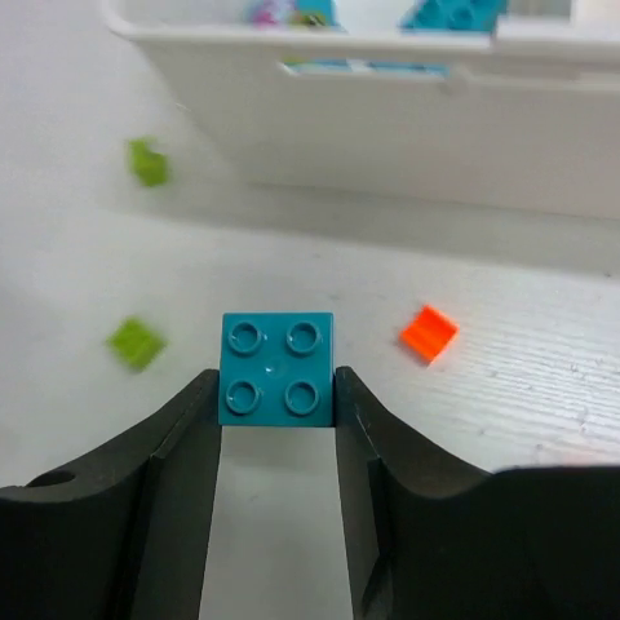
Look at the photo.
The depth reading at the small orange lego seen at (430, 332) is 8 inches.
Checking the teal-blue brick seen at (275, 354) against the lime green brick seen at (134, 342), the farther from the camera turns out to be the lime green brick.
